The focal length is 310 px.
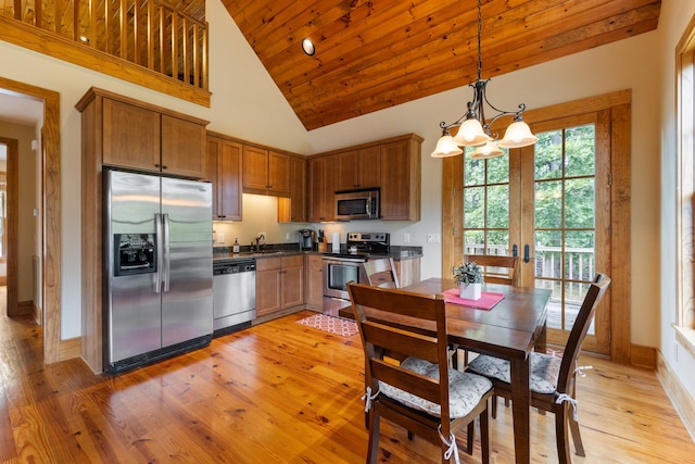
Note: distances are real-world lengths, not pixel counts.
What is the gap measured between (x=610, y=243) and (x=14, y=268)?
7168 mm

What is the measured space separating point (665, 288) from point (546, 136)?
166 cm

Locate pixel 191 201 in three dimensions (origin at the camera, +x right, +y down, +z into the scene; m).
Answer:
(-1.56, -0.30, 3.09)

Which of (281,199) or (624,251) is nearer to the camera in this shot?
(624,251)

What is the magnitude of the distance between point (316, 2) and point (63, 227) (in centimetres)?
351

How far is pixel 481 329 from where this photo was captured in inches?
56.0

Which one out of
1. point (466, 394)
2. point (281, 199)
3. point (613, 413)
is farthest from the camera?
point (281, 199)

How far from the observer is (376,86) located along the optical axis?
13.4ft

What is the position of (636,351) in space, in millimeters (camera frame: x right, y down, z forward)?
(2557, 1056, 2727)

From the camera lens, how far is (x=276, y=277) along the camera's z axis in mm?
4137

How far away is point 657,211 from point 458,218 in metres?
1.70

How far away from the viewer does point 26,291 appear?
14.2 ft

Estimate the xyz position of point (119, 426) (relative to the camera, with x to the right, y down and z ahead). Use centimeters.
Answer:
(-143, 122, 193)

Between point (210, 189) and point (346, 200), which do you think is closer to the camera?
point (210, 189)

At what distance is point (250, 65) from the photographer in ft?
14.6

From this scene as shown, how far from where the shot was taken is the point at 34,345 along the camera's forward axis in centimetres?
322

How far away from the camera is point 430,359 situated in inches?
46.9

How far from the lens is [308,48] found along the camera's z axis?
13.0ft

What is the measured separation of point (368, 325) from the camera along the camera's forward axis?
137 cm

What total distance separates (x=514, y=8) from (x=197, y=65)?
11.7 feet

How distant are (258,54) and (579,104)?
4.06m

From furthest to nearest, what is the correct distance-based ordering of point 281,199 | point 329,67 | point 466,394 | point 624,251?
point 281,199 → point 329,67 → point 624,251 → point 466,394

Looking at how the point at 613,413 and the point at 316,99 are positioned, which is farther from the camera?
the point at 316,99
